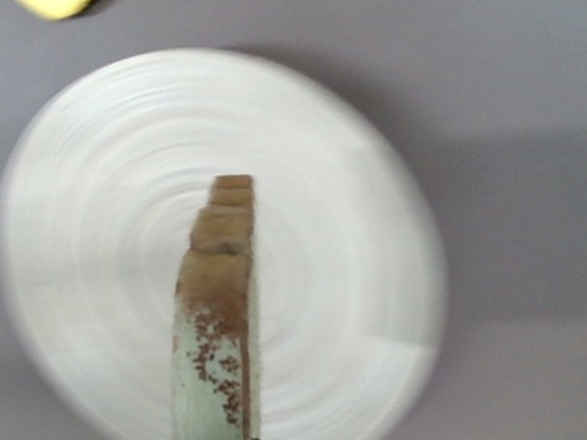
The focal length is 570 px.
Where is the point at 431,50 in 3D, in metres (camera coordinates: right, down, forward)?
(0.078, -0.096, 0.337)

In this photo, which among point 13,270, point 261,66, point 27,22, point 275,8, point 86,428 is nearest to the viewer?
point 261,66

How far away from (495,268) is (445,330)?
0.179 feet

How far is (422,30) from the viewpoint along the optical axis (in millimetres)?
335

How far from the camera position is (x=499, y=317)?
0.374 metres

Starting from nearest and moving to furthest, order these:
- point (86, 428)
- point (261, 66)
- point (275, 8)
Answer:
point (261, 66), point (275, 8), point (86, 428)

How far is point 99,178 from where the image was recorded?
0.378 metres

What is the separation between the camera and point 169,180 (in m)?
0.373

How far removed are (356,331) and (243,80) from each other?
0.573 feet

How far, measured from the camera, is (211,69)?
1.091 feet

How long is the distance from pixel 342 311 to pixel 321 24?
17.9cm

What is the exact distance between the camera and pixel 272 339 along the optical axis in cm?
39.9

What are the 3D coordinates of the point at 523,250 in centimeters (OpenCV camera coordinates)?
(14.1, 2.0, 35.8)

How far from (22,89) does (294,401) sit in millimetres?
296

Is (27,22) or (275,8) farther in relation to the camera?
(27,22)

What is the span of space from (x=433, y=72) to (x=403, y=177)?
64 millimetres

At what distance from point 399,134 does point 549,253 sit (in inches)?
4.59

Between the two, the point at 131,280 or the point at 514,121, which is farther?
the point at 131,280

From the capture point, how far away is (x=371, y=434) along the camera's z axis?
38.9cm

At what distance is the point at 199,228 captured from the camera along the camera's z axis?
5.45 inches

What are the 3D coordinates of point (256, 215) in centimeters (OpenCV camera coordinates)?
(-2.4, -0.2, 36.7)

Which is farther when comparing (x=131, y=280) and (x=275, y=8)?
(x=131, y=280)

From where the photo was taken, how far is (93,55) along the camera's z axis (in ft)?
1.247
